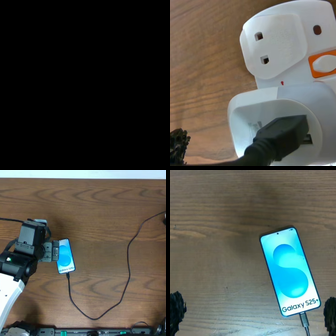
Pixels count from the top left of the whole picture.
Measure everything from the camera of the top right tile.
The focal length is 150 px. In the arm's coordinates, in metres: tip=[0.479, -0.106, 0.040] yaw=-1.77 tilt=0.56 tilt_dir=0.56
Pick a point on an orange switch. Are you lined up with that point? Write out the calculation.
Orange switch: pixel (326, 64)
Spot straight below the gripper: (254, 137)
Offset right in the image ≈ 0.041 m
Offset up in the image ≈ 0.046 m
Image right, in the arm's axes = (cos(yaw), sin(yaw)) = (cos(-1.77), sin(-1.77)) = (-0.198, -0.980)
Image up, in the arm's axes = (-sin(yaw), cos(yaw)) = (0.980, -0.198)
Move = offset right × image right + offset up × image up = 0.041 × (-0.198, -0.980) + 0.046 × (0.980, -0.198) = (0.037, -0.049) m
Goal = tip + move = (0.479, -0.106) + (0.037, -0.049) = (0.516, -0.155) m
Distance to move = √(0.037² + (-0.049)²) = 0.061 m
Lined up (within 0.02 m)? 0.061 ≥ 0.02, so no
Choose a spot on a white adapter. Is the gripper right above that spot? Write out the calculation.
White adapter: pixel (302, 103)
Spot straight below the gripper: (254, 137)
Offset right in the image ≈ 0.030 m
Offset up in the image ≈ 0.024 m
Image right, in the arm's axes = (cos(yaw), sin(yaw)) = (cos(-1.77), sin(-1.77)) = (-0.198, -0.980)
Image up, in the arm's axes = (-sin(yaw), cos(yaw)) = (0.980, -0.198)
Move = offset right × image right + offset up × image up = 0.030 × (-0.198, -0.980) + 0.024 × (0.980, -0.198) = (0.018, -0.034) m
Goal = tip + move = (0.479, -0.106) + (0.018, -0.034) = (0.497, -0.140) m
Distance to move = √(0.018² + (-0.034)²) = 0.038 m
Lined up (within 0.02 m)? 0.038 ≥ 0.02, so no
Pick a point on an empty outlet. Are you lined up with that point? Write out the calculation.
Empty outlet: pixel (275, 41)
Spot straight below the gripper: (254, 137)
Offset right in the image ≈ 0.008 m
Offset up in the image ≈ 0.064 m
Image right, in the arm's axes = (cos(yaw), sin(yaw)) = (cos(-1.77), sin(-1.77)) = (-0.198, -0.980)
Image up, in the arm's axes = (-sin(yaw), cos(yaw)) = (0.980, -0.198)
Move = offset right × image right + offset up × image up = 0.008 × (-0.198, -0.980) + 0.064 × (0.980, -0.198) = (0.061, -0.021) m
Goal = tip + move = (0.479, -0.106) + (0.061, -0.021) = (0.540, -0.127) m
Distance to move = √(0.061² + (-0.021)²) = 0.065 m
Lined up (within 0.02 m)? 0.065 ≥ 0.02, so no
